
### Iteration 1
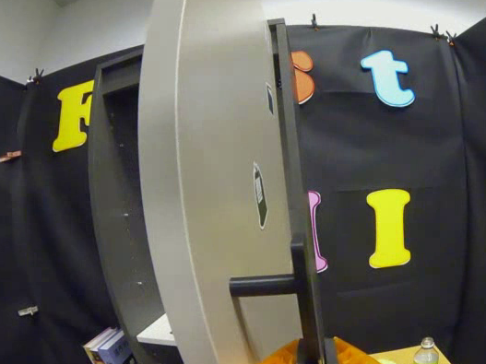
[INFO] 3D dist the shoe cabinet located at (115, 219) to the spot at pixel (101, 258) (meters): 0.095

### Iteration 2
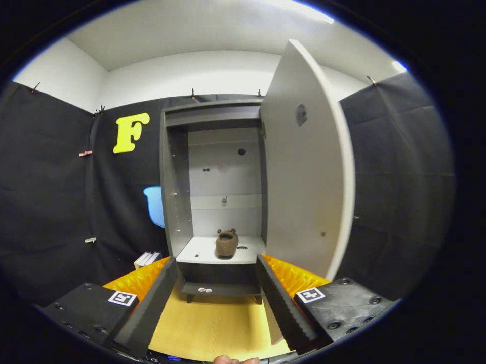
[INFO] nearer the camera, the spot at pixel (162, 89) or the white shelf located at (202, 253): white shelf located at (202, 253)
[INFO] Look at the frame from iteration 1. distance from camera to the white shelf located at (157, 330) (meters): 0.531
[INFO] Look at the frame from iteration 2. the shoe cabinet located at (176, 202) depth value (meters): 0.591

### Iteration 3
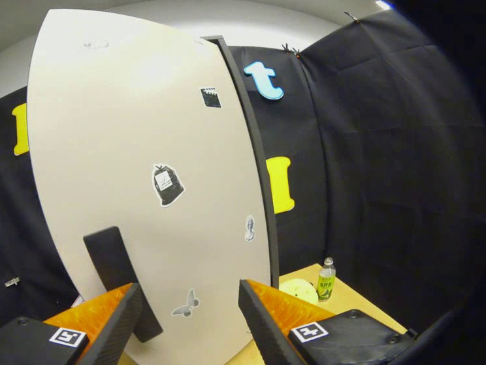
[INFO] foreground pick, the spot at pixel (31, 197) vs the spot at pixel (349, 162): spot at pixel (31, 197)
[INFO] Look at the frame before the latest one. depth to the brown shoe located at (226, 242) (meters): 0.537
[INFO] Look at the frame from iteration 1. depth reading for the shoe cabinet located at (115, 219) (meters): 0.563
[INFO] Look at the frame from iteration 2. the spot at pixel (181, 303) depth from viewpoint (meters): 0.521
